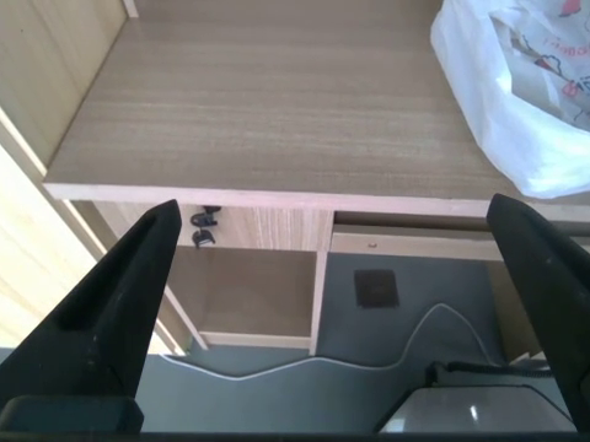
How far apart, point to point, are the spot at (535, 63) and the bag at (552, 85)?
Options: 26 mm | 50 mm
50 mm
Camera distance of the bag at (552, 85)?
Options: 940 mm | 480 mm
480 mm
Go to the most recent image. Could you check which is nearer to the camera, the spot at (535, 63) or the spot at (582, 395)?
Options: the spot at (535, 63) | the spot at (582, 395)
the spot at (582, 395)
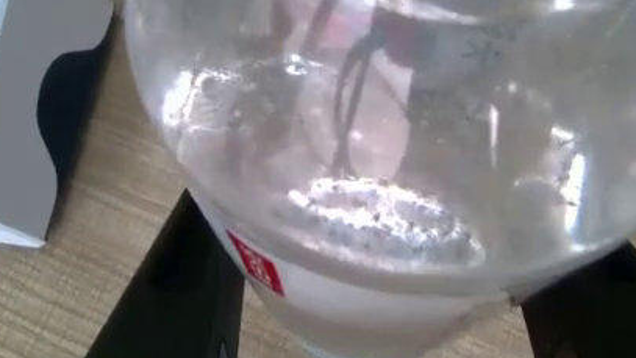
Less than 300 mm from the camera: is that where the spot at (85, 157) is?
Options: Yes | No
Yes
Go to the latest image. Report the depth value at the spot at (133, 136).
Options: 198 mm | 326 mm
198 mm
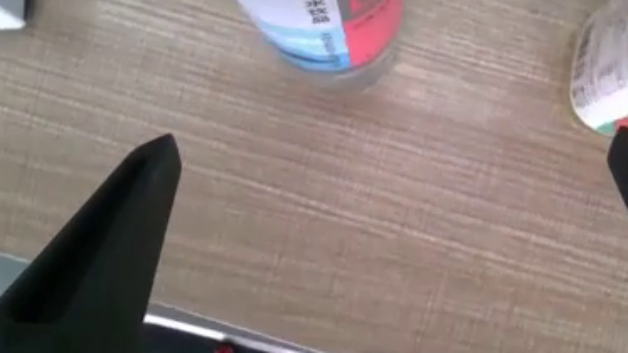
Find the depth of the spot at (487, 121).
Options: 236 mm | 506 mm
236 mm
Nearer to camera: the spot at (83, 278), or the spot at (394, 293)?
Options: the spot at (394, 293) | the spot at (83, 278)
the spot at (83, 278)
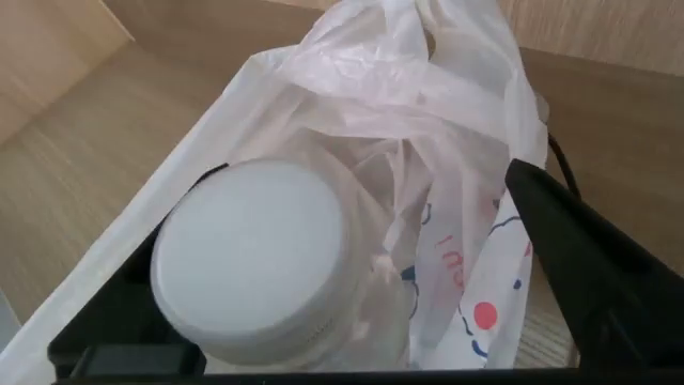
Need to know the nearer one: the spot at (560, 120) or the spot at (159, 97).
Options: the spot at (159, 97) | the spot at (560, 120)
the spot at (560, 120)
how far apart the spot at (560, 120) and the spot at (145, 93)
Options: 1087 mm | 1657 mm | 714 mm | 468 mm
468 mm
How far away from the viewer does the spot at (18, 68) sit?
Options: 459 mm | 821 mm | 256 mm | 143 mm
459 mm
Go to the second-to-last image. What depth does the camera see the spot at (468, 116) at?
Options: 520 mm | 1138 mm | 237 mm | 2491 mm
237 mm
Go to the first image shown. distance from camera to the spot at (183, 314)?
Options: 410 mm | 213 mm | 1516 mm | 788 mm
788 mm
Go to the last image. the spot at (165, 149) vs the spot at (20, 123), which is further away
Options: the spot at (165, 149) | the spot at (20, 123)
the spot at (20, 123)
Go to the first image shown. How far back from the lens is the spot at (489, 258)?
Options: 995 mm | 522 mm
522 mm
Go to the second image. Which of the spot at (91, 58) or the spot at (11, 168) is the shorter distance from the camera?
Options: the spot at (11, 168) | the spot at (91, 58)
the spot at (11, 168)
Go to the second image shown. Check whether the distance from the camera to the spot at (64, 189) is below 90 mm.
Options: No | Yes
No
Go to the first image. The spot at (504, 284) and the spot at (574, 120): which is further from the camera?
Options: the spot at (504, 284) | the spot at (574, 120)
the spot at (504, 284)
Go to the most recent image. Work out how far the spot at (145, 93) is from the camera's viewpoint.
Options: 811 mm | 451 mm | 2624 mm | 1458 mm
451 mm
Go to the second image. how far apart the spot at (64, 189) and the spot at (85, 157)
14 mm
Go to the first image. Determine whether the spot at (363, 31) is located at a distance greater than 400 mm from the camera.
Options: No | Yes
Yes
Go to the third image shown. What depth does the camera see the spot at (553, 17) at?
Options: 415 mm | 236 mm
236 mm
